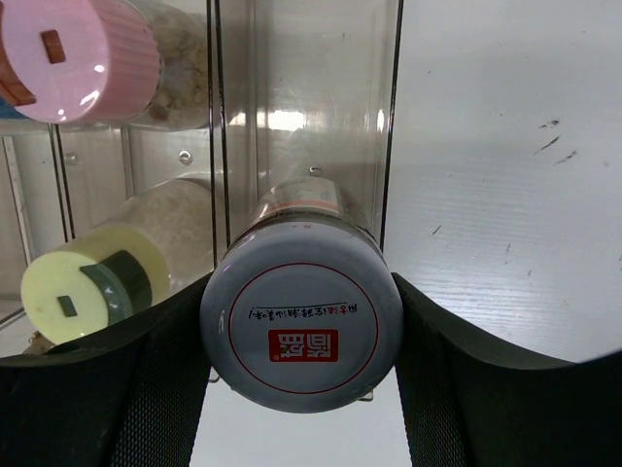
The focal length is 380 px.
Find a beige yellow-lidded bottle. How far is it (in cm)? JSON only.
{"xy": [152, 248], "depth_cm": 17.2}
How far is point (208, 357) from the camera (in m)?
0.117
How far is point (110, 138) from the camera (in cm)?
23.9
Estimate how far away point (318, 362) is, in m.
0.115
